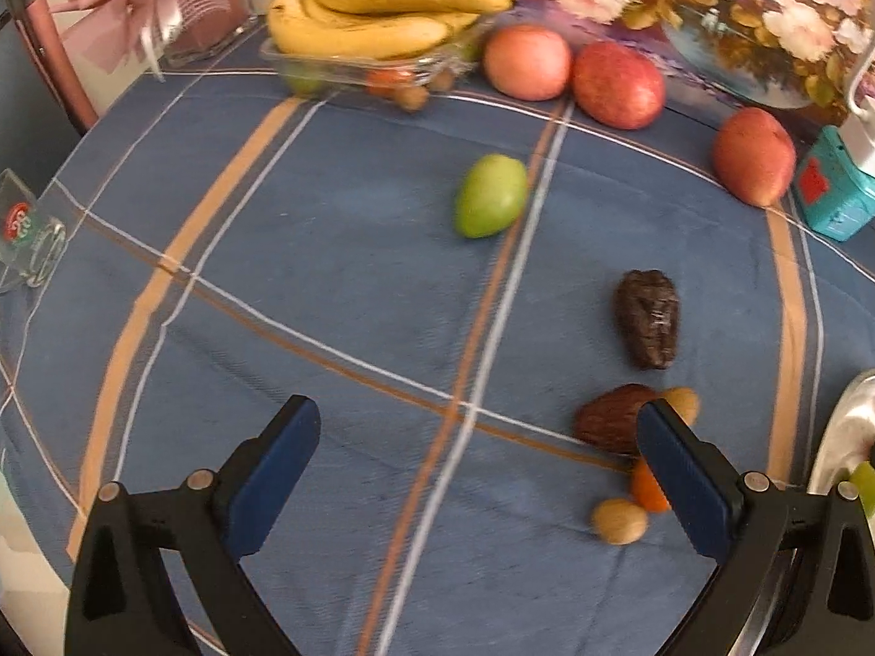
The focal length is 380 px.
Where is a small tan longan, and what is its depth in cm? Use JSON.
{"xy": [617, 520], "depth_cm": 14.2}
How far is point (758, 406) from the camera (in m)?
0.18
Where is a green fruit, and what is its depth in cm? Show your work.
Location: (490, 201)
Edges: (479, 237), (506, 156)
Apparent size = √((506 - 479)² + (237 - 156)²) = 85 px
True size ≈ 5.0 cm
Depth = focal length × true size / apparent size = 380 × 5.0 / 85 = 22.4 cm
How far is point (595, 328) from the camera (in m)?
0.20
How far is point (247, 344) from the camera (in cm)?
19.0
